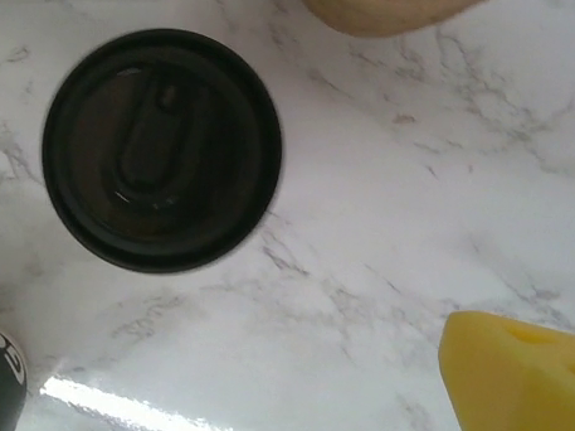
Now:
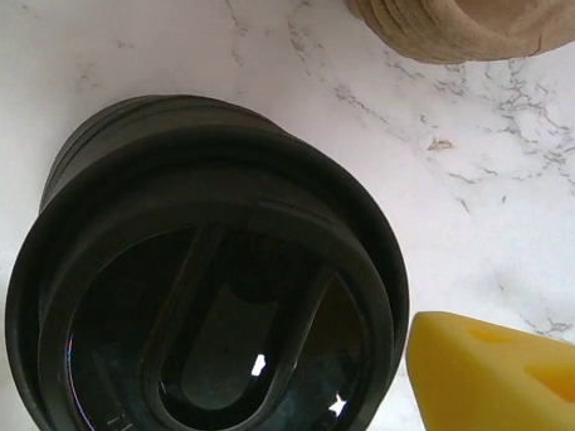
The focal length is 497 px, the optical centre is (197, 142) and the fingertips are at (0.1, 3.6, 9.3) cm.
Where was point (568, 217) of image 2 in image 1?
[540, 190]
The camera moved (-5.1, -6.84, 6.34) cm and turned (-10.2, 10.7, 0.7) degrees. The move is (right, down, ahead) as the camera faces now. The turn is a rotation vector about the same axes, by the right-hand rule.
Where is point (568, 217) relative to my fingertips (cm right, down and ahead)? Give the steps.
Same point in image 1: (540, 190)
Lens distortion: small
Corrected for the turn = (540, 190) rotated by (10.2, -10.7, -0.7) degrees = (417, 97)
Parallax in x = 417 - 568 = -151 px
Pixels from centre = 417 - 197 = 220 px
Depth = (focal length · move right - pixels from centre · move ahead) / parallax = (497 · (-5.1) - 220 · 6.34) / (-151) = (-2534.7 - 1394.8) / (-151) = -3929.5 / (-151) = 26.0 cm
Right of the camera ≈ 19.7 cm
Down from the camera ≈ 4.0 cm
Offset = (right, down, depth) - fingertips = (19.7, 4.0, 26.0) - (0.1, 3.6, 9.3) = (19.6, 0.4, 16.7) cm
Between the fingers? no
